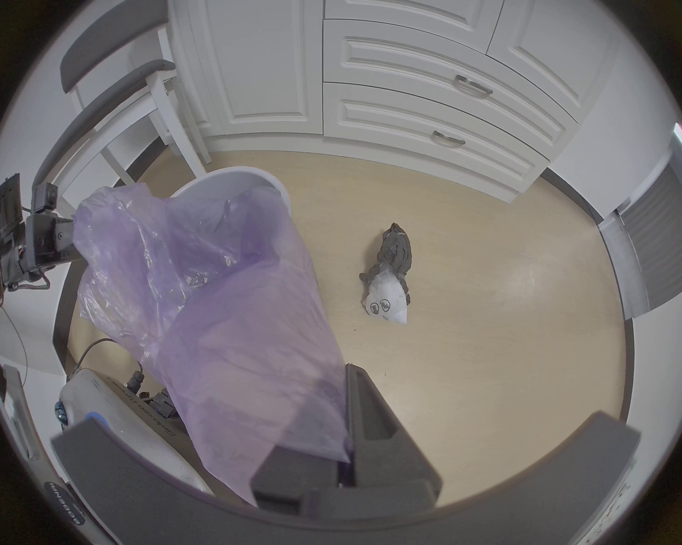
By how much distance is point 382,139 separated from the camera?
513mm

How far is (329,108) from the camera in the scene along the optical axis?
44.3cm

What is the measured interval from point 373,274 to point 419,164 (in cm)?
48.2

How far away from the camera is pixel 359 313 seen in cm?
39.8

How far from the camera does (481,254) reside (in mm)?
481

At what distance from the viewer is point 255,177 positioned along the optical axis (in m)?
0.23

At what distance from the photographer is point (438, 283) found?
43.5cm

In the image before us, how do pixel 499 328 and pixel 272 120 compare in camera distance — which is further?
pixel 272 120

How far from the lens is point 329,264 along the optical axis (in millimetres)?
440

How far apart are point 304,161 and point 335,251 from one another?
39.7cm

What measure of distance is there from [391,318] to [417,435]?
0.28 meters

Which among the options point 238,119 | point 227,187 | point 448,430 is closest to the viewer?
point 227,187

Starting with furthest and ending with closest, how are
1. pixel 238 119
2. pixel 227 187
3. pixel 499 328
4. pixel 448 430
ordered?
pixel 238 119 > pixel 499 328 > pixel 448 430 > pixel 227 187

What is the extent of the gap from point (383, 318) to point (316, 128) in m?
0.61

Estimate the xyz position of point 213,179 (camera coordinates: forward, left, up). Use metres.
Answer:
(0.230, 0.196, 0.145)

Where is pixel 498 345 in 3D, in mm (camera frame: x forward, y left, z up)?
(376, -417, -190)

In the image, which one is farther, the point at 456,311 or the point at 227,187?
the point at 456,311

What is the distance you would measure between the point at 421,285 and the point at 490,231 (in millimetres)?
374

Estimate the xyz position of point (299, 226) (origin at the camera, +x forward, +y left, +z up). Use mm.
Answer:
(481, 110, 124)

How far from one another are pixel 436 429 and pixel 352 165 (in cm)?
80.0

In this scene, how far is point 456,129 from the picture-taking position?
409 mm

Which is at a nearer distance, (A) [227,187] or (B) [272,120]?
(A) [227,187]

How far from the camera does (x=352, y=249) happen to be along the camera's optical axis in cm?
46.0
